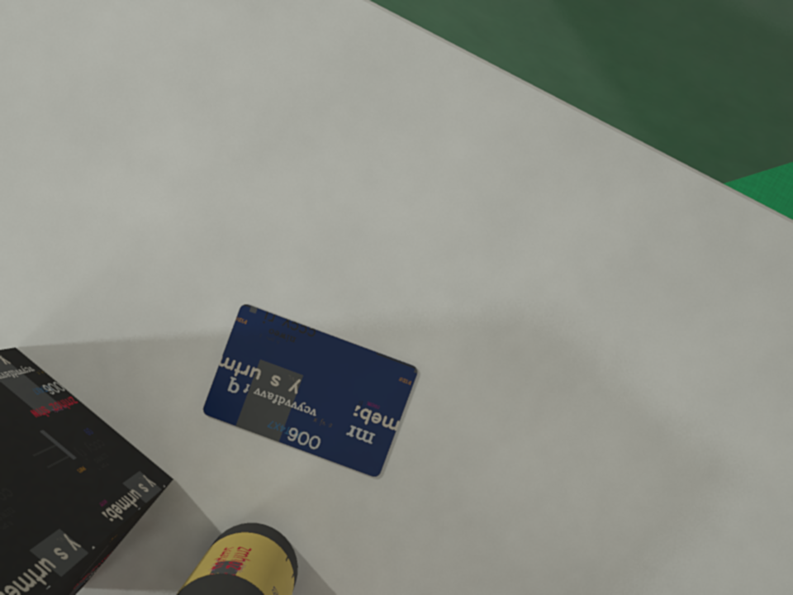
Input: Pixel (114, 491) or the card located at (310, 390): which one is farther away from the camera?
Output: The card located at (310, 390).
Input: Do you think pixel (595, 497) or pixel (219, 579) is closer to the camera?
Output: Pixel (219, 579).
Input: How far off is pixel (772, 243) from whoever took this picture? Report lengths in cm.
Output: 35.9 centimetres.
Input: Distance of pixel (244, 340) from the lens? Report lengths in cm.
Output: 35.9 centimetres.
Input: Range to pixel (287, 381)? Report lengths in cm.
Output: 35.9 centimetres.
Input: Is pixel (739, 389) more than 30 centimetres from where the picture was taken? (yes/no)
Output: Yes.
Input: Roughly how far is pixel (595, 497) from the card located at (310, 390) in the actual scene? Report lengths in cm.
Output: 13.9 centimetres.
